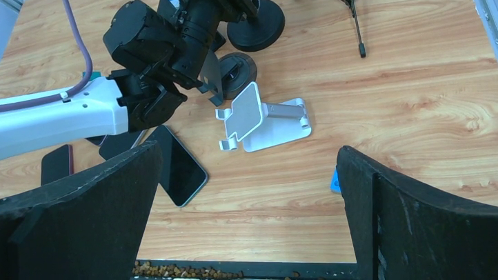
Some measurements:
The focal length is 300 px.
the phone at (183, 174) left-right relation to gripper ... left
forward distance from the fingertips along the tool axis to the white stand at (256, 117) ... 158 mm
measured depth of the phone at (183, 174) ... 484 mm
